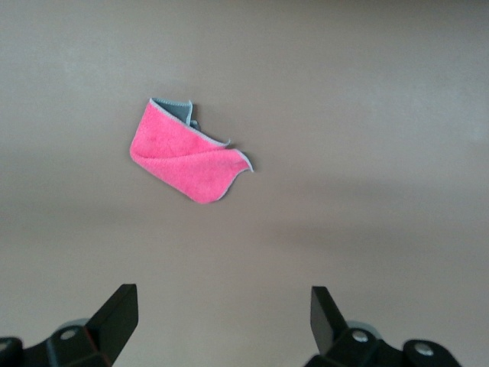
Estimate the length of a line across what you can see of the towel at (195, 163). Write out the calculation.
True size ≈ 18.0 cm
Edge pixels: (144, 113), (225, 193)
Size in the image = √((225 - 144)² + (193 - 113)²) = 114 px
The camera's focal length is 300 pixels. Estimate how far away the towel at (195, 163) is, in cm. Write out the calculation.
Depth = focal length · true size / size in the image = 300 · 18.0 / 114 = 47.4 cm
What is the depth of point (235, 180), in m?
0.504
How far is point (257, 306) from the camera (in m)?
0.554
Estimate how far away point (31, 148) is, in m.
0.488
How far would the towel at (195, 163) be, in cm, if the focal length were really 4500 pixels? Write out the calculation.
Depth = focal length · true size / size in the image = 4500 · 18.0 / 114 = 710.5 cm
